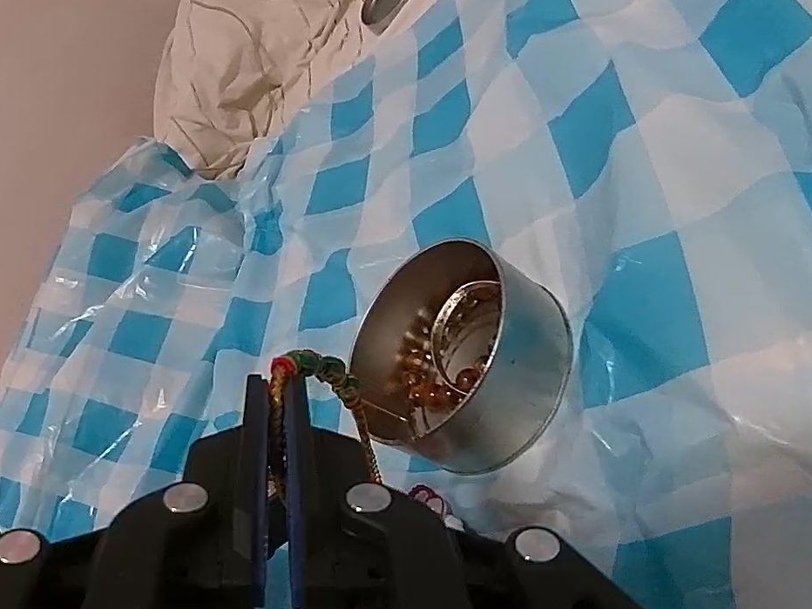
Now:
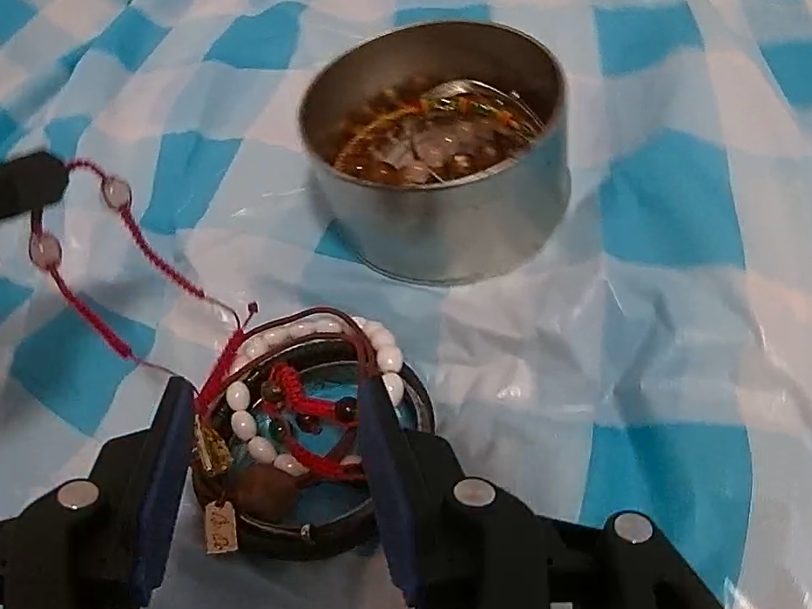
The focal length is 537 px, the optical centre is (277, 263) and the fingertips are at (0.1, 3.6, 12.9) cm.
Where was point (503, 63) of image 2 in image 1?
[472, 263]
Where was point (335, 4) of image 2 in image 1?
[371, 231]
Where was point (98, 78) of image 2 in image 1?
[233, 370]
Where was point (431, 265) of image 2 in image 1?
[482, 458]
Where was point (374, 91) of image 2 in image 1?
[397, 341]
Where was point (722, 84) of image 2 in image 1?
[659, 154]
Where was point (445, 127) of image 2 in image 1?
[459, 336]
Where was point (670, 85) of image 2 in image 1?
[616, 187]
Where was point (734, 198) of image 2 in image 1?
[693, 286]
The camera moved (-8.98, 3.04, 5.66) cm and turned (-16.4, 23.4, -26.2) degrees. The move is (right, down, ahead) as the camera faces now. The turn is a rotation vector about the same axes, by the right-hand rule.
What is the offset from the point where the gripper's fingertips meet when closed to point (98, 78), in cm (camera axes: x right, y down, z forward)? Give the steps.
Same point in image 1: (233, 370)
Lens distortion: too large to triangulate
Depth ≈ 31.2 cm
Right of the camera ≈ -11.3 cm
Down from the camera ≈ -11.7 cm
From the fingertips = (right, down, depth) - fingertips = (-11.3, -11.7, 31.2) - (0.1, 3.6, 12.9) = (-11.4, -15.3, 18.3) cm
If I closed now, would that point be between the fingertips? no
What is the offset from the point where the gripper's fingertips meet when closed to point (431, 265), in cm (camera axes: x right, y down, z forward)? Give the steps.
Same point in image 1: (482, 458)
Lens distortion: significant, but it mostly cancels in the depth
With the camera's turn undone = (482, 458) rotated by (16.4, -23.4, 26.2) degrees = (192, 310)
Disparity in x = 192 - 431 = -239 px
Pixels from centre = 192 - 277 = -85 px
Depth = (focal length * move right - pixels from centre * move ahead) / disparity = (537 * (-8.98) - (-85) * 5.66) / (-239) = (-4822.26 - (-481.1)) / (-239) = -4341.16 / (-239) = 18.2 cm
Right of the camera ≈ 5.4 cm
Down from the camera ≈ 0.1 cm
From the fingertips = (right, down, depth) - fingertips = (5.4, 0.1, 18.2) - (0.1, 3.6, 12.9) = (5.3, -3.5, 5.3) cm
If I closed now, would that point be between the fingertips? no
